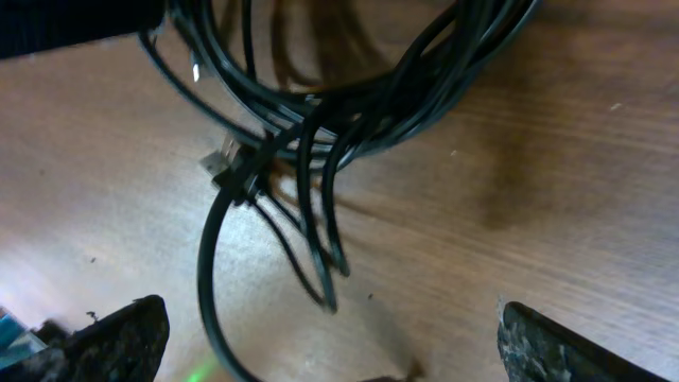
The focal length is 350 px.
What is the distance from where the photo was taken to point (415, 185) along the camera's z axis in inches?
4.88

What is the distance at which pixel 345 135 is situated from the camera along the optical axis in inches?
4.26

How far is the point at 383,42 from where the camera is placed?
0.114 m

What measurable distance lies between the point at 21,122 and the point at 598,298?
1.247 feet

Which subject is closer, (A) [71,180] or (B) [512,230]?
(B) [512,230]

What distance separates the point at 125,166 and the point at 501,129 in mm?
213

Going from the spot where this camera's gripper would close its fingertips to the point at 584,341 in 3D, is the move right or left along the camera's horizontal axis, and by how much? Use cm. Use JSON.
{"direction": "right", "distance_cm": 5.1}

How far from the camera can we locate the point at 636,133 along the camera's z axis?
0.292 feet

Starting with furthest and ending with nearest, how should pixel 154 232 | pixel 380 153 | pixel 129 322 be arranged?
pixel 154 232, pixel 380 153, pixel 129 322

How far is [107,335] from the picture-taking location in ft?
0.232

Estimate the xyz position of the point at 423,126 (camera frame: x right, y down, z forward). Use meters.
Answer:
(0.028, -0.020, 0.108)

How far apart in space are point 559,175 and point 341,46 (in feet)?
0.269

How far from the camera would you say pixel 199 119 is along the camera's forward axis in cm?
16.8

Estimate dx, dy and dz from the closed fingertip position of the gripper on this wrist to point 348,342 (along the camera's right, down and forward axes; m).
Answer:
(0.006, 0.039, 0.071)

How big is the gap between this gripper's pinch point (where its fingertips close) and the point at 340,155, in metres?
0.048

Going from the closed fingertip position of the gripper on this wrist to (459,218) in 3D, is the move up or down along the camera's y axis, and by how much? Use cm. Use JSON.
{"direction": "up", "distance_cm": 2.5}

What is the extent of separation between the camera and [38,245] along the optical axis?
0.339 metres

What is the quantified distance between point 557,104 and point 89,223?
1.016 ft

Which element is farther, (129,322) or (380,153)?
(380,153)

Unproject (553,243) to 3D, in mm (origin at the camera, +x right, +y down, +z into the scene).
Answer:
(68, 17, 107)

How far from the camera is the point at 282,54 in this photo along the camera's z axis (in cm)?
13.4

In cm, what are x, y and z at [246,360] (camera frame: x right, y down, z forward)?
(-5.6, 10.7, 21.5)

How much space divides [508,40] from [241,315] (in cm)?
18.9

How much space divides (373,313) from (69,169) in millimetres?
249

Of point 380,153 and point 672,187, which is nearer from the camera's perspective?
point 672,187

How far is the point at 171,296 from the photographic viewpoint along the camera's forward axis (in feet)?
0.776

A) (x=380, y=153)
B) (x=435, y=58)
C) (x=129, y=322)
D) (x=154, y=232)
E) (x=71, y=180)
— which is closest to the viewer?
(x=129, y=322)
